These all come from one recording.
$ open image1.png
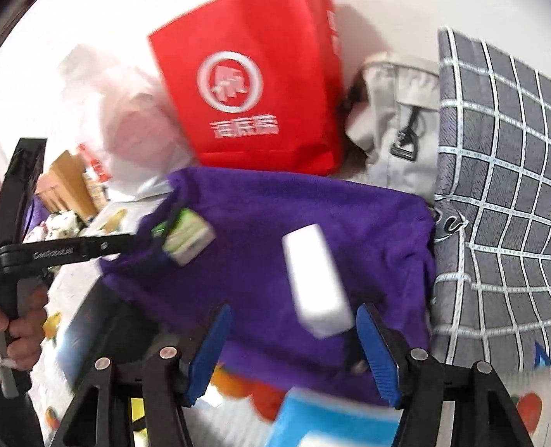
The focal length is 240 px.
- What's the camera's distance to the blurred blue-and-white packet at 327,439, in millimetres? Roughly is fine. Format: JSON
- {"estimate_mm": 84}
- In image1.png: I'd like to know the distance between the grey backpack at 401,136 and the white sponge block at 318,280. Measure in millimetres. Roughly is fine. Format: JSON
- {"estimate_mm": 191}
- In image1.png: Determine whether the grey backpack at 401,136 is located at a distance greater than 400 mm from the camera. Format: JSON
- {"estimate": false}
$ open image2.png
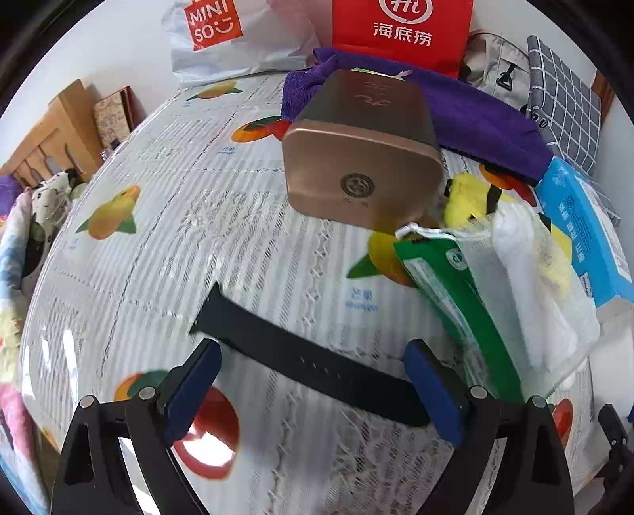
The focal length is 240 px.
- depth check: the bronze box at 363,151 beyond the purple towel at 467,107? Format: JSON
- {"estimate": false}
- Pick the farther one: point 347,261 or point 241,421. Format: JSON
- {"estimate": "point 347,261"}
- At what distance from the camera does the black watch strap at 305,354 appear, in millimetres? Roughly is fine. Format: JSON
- {"estimate_mm": 114}
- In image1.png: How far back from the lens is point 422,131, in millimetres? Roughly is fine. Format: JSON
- {"estimate_mm": 210}
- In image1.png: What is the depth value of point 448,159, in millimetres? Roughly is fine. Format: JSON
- {"estimate_mm": 156}
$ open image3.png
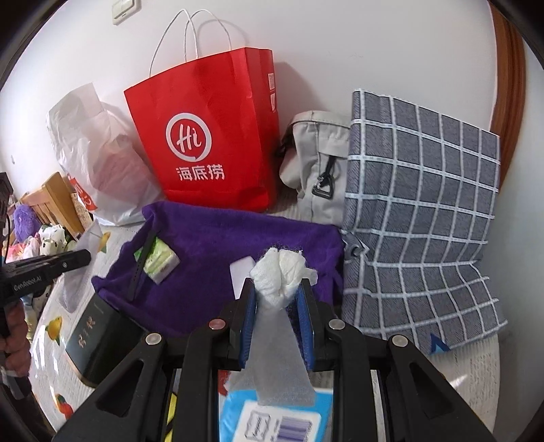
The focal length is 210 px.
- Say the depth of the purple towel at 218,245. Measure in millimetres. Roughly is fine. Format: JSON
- {"estimate_mm": 325}
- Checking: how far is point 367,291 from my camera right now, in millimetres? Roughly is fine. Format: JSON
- {"estimate_mm": 208}
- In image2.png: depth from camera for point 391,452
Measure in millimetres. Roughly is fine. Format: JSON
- {"estimate_mm": 91}
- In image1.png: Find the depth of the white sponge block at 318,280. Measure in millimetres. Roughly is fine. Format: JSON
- {"estimate_mm": 159}
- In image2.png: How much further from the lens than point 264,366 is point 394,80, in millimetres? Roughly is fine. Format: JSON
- {"estimate_mm": 26}
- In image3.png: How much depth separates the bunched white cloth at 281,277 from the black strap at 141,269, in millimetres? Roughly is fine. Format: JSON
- {"estimate_mm": 160}
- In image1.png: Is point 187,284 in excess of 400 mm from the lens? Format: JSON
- {"estimate": false}
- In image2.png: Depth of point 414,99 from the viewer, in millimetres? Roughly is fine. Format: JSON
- {"estimate_mm": 120}
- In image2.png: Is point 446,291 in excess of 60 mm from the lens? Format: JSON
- {"estimate": true}
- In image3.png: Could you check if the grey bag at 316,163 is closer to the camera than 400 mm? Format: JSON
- {"estimate": true}
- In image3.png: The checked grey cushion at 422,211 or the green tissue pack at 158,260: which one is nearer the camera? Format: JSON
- {"estimate": "checked grey cushion"}
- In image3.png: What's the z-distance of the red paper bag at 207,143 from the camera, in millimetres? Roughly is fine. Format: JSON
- {"estimate_mm": 281}
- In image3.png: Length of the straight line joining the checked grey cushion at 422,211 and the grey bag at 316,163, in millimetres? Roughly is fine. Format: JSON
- {"estimate_mm": 163}
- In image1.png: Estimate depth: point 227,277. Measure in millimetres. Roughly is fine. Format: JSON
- {"estimate_mm": 244}
